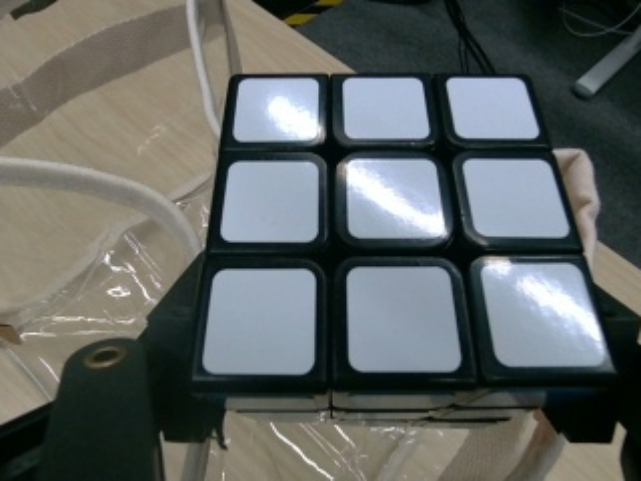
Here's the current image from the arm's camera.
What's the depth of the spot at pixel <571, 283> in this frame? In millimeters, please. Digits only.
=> 69
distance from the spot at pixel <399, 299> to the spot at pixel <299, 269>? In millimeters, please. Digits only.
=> 17
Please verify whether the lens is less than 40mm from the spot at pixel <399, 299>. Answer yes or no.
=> No
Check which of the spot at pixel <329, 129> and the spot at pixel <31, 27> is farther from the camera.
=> spot at pixel <31, 27>
